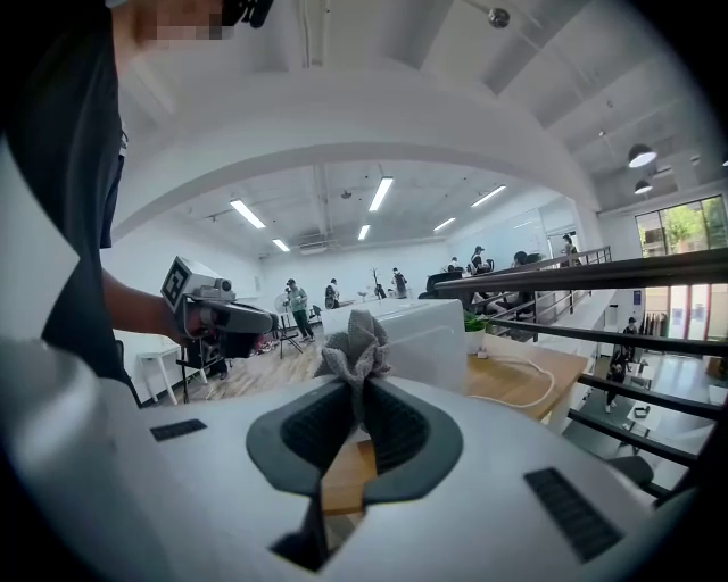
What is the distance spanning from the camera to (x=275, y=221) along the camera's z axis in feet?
14.532

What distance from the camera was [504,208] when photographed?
3965mm

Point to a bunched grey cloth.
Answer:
(354, 340)

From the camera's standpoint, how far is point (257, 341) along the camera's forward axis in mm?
235

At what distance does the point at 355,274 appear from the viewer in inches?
232.80

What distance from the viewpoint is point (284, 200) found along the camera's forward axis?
11.892 ft

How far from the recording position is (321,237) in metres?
5.867

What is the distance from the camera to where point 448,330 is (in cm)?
34.0

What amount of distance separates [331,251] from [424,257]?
3.287 metres

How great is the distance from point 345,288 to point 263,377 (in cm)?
389.8

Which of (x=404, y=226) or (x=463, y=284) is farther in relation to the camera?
(x=404, y=226)

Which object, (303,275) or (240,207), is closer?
(240,207)

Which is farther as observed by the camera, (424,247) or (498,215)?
(424,247)

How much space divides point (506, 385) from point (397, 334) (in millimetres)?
379

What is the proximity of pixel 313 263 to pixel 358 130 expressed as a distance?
504.3cm

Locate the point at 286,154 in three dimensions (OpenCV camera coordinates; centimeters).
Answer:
(-59.3, -104.3, 105.8)

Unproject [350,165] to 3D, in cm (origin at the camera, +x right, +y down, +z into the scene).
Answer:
(-25.0, -254.0, 307.8)

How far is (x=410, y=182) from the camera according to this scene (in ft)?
12.877
